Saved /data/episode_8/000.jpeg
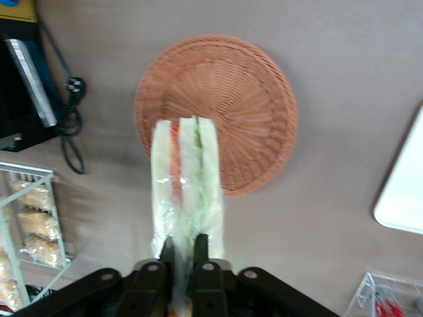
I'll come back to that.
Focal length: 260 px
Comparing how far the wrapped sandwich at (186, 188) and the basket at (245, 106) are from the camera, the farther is the basket.
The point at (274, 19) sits 42 cm from the camera.
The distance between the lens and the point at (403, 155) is 46 cm.
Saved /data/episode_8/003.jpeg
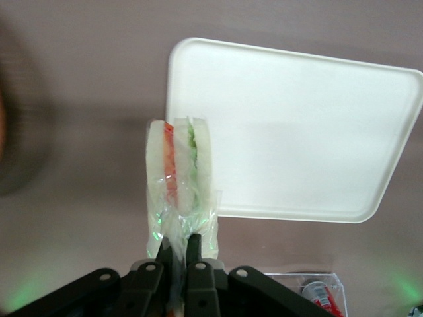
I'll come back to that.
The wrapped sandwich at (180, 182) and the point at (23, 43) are 32 cm apart.
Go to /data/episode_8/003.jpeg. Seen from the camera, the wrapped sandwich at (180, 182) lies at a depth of 15 cm.
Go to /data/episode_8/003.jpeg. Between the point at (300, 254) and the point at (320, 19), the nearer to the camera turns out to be the point at (320, 19).
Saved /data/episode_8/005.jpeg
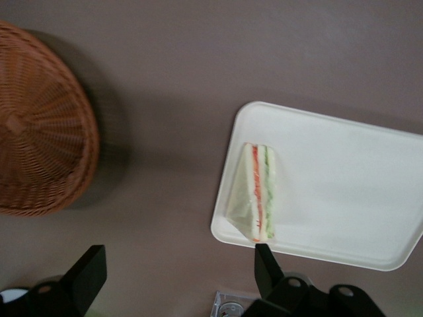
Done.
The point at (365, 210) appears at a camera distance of 45 cm.
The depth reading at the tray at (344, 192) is 43 cm.
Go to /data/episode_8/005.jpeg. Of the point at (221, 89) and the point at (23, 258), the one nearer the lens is the point at (221, 89).
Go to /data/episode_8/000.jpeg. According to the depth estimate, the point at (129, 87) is 52 cm from the camera.
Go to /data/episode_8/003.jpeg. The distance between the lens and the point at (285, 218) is 45 cm.
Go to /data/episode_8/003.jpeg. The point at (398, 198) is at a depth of 46 cm.
